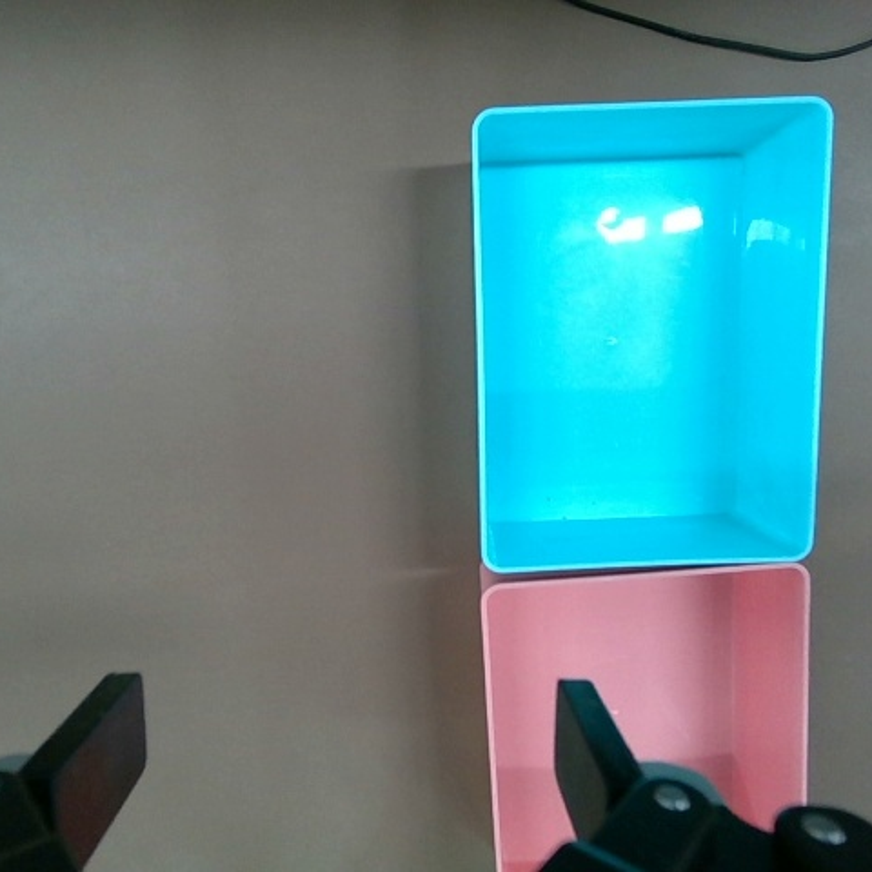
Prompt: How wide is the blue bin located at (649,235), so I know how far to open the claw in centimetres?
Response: 25.0

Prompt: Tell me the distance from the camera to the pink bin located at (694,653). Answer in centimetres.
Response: 61.8

